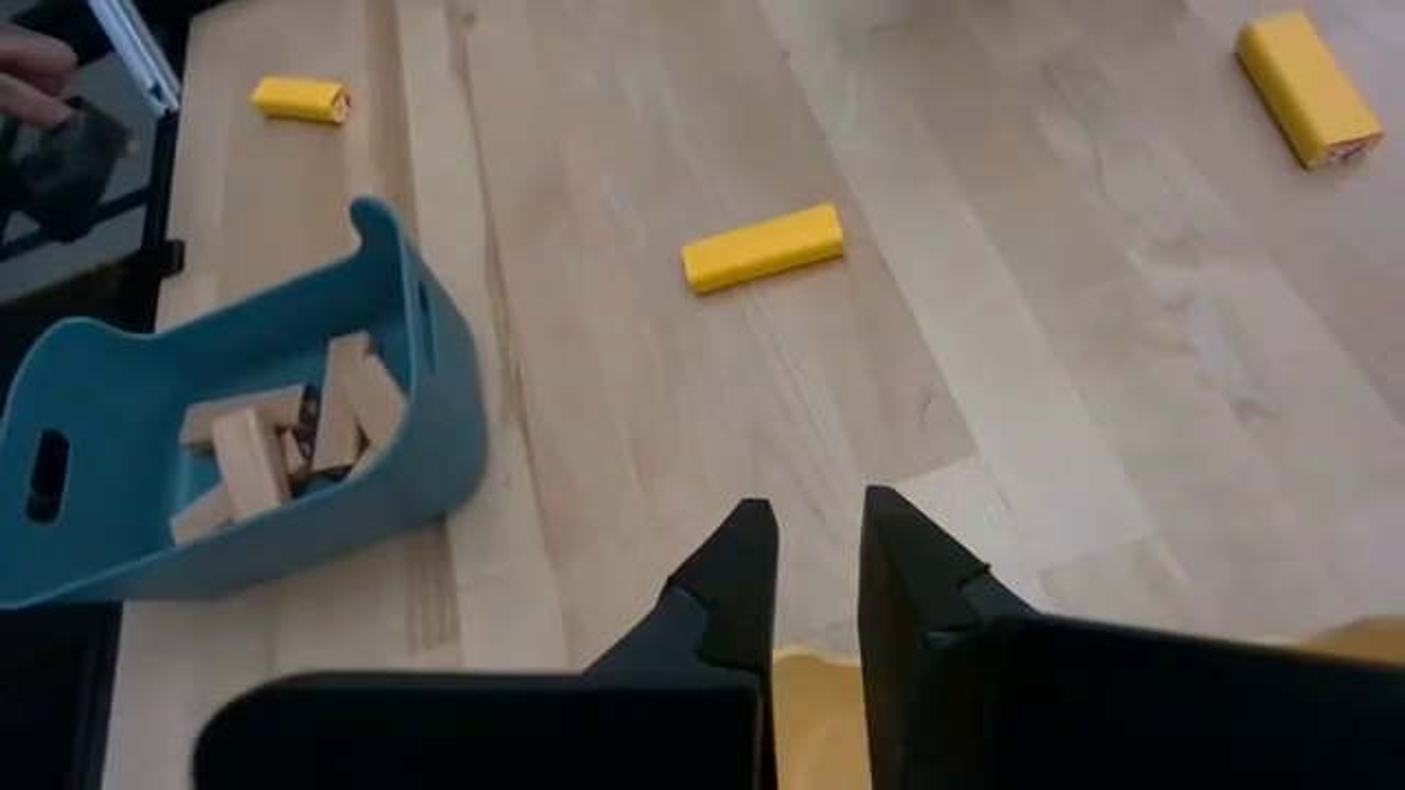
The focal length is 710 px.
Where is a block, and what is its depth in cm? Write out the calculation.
Pixel: (758, 251)
Edges: (685, 272), (839, 228)
Size in the image = √((839 - 685)² + (272 - 228)²) = 160 px
Physical size ≈ 7.5 cm
Depth = focal length · physical size / size in the image = 710 · 7.5 / 160 = 33.3 cm
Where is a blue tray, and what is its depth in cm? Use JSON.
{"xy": [99, 472], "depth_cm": 34.2}
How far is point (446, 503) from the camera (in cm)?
32.2
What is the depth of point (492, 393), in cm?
35.6
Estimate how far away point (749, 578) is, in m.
0.080
